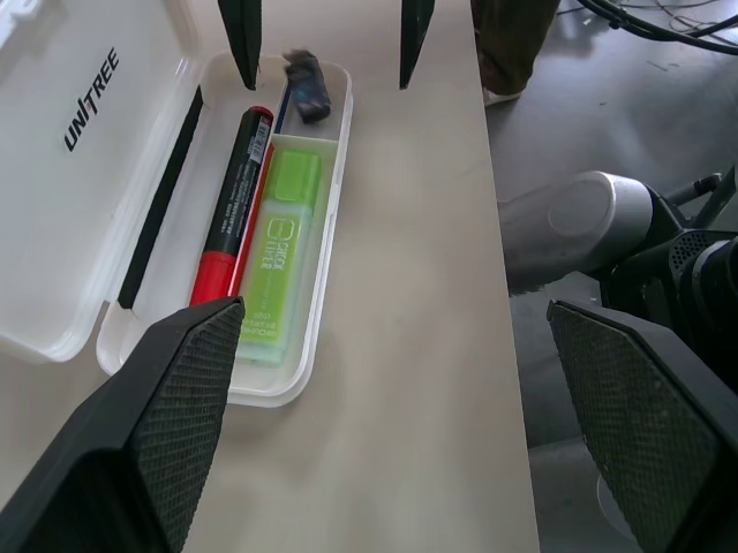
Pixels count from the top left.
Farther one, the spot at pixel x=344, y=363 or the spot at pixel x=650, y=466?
Depth comparison of the spot at pixel x=344, y=363 and the spot at pixel x=650, y=466: the farther is the spot at pixel x=344, y=363.
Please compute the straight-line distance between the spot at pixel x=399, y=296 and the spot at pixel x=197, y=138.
Between the spot at pixel x=399, y=296 and the spot at pixel x=197, y=138, the distance is 14.1 centimeters.
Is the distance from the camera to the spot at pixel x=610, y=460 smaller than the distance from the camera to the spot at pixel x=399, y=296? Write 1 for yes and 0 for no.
1
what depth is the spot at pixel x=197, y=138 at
The distance from the camera to the spot at pixel x=197, y=138 is 24.9 centimeters.
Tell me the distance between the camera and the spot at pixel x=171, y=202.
The distance from the camera to the spot at pixel x=171, y=202 is 22.8 centimeters.
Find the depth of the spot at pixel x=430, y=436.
The range from the camera to the spot at pixel x=430, y=436 is 19.8 centimeters.
